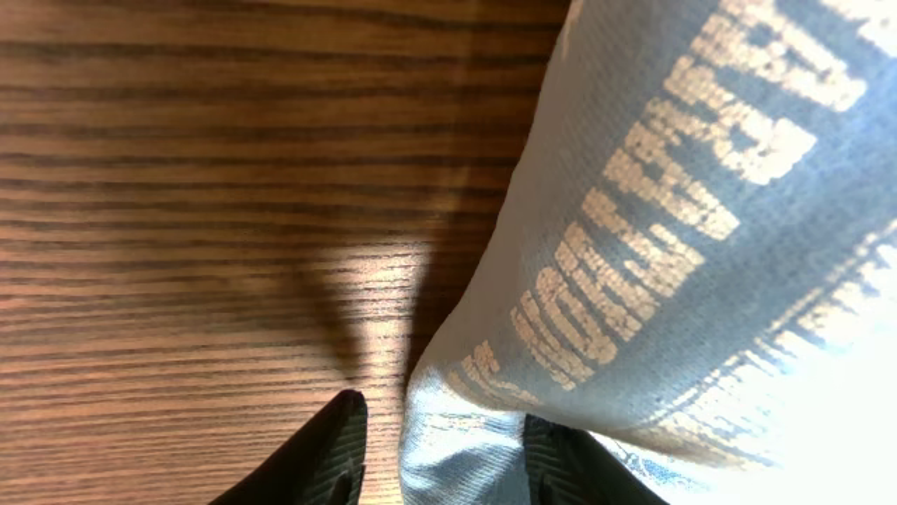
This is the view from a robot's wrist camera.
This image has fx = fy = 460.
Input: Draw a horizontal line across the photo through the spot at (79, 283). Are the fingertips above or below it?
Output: below
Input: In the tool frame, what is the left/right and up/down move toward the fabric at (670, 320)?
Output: right 0.039 m, up 0.028 m
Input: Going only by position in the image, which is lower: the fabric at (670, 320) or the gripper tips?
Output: the gripper tips
